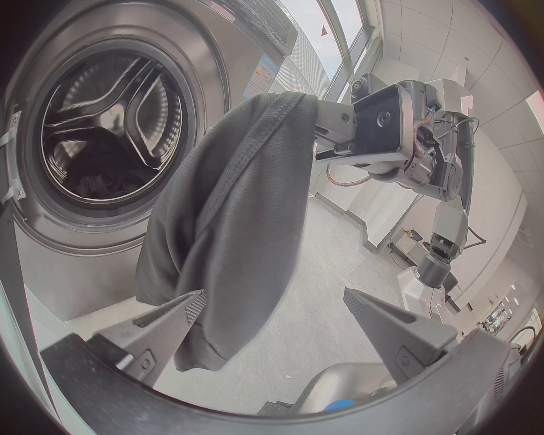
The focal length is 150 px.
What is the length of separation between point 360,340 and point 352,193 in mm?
1995

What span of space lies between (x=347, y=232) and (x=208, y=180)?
6.162 feet

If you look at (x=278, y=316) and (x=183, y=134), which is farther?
(x=278, y=316)

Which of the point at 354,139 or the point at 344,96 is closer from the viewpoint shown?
the point at 354,139

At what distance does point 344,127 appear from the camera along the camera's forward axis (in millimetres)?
91

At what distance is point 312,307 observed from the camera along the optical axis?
626mm

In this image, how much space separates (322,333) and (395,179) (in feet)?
2.244

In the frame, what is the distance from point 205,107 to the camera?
0.750 ft

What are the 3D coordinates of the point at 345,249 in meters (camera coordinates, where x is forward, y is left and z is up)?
(1.287, -0.696, -0.306)

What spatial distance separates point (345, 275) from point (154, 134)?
1292 mm

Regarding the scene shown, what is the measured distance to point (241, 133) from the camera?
91 millimetres

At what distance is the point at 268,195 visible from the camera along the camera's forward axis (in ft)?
0.303

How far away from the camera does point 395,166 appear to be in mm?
109

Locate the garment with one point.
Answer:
[238, 215]

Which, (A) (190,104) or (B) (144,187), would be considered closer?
(A) (190,104)

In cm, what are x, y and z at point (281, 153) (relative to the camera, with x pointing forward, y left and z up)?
(8.5, -0.6, 3.9)

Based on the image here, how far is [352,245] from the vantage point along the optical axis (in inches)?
56.44

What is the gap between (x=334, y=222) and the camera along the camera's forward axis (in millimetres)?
1776
